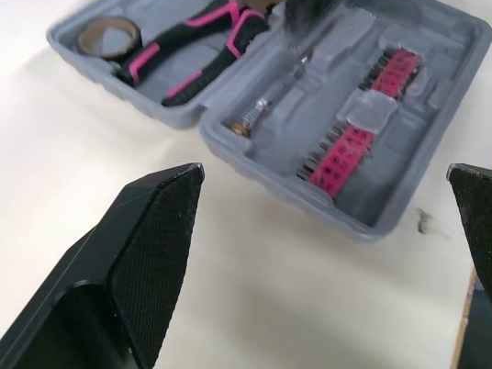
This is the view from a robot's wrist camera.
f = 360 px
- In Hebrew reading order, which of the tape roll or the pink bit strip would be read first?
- the pink bit strip
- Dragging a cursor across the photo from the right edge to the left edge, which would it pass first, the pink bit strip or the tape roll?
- the pink bit strip
